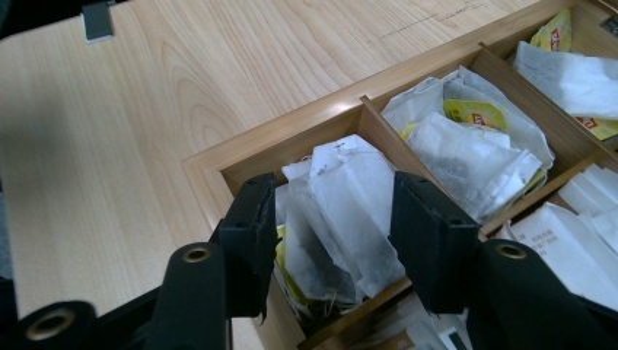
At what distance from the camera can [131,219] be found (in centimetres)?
19.0

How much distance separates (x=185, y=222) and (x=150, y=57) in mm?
148

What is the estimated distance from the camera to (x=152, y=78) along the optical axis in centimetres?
24.2

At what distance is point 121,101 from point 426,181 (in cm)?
23.0

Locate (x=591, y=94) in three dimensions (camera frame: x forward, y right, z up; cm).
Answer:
(15.2, 13.6, 3.9)

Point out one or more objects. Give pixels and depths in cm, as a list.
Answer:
- upright white tea bag (343, 197): 12.5 cm

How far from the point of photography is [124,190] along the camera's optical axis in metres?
0.198

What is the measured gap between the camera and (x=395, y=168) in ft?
0.440

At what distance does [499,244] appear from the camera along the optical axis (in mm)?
67

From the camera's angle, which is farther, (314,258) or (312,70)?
(312,70)

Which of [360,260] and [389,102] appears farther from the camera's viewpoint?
[389,102]

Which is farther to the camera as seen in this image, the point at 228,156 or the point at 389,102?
the point at 389,102

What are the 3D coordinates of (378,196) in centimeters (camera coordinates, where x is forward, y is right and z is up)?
(12.3, 2.7, -0.8)

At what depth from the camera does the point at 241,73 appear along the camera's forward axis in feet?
0.803

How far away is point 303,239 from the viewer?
126mm

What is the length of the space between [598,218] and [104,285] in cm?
22.9

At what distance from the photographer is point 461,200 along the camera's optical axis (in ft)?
0.407

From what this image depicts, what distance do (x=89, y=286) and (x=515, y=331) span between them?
0.199 metres
